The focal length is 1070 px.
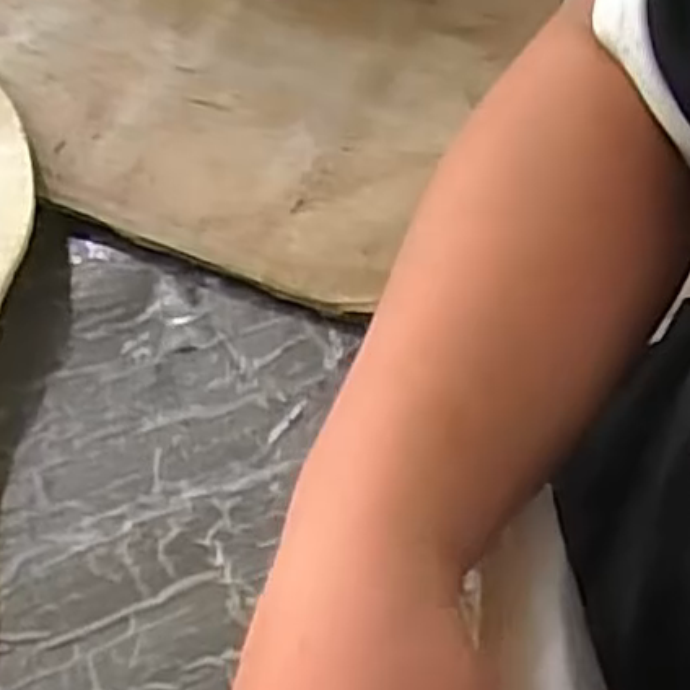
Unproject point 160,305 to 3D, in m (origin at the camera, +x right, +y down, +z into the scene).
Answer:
(-0.075, -0.017, 0.443)

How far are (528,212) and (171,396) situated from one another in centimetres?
18.5

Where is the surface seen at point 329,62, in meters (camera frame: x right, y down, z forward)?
(-0.008, -0.135, 0.503)

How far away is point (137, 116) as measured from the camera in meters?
0.481

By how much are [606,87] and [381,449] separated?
0.134 metres

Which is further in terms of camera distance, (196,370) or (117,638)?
(196,370)

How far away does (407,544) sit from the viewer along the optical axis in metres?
0.243

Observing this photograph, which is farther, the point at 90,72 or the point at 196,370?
the point at 90,72

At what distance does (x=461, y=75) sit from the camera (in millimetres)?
496

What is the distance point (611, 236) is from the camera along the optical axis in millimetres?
300

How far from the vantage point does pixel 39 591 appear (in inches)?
15.28

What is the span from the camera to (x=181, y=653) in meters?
0.375

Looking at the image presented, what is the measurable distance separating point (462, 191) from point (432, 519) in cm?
10.2

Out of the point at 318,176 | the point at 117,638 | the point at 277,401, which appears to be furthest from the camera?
the point at 318,176

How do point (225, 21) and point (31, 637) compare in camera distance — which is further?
point (225, 21)

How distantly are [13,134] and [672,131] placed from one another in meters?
0.283

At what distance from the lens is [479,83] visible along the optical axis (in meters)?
0.495

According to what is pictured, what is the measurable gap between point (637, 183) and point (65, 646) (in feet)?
0.793

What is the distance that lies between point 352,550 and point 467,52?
326mm

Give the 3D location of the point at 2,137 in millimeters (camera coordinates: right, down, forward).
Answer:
(-144, -88, 455)

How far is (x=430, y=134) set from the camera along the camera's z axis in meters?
0.478

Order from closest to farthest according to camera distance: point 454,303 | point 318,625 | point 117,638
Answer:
point 318,625
point 454,303
point 117,638

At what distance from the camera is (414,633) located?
235 millimetres
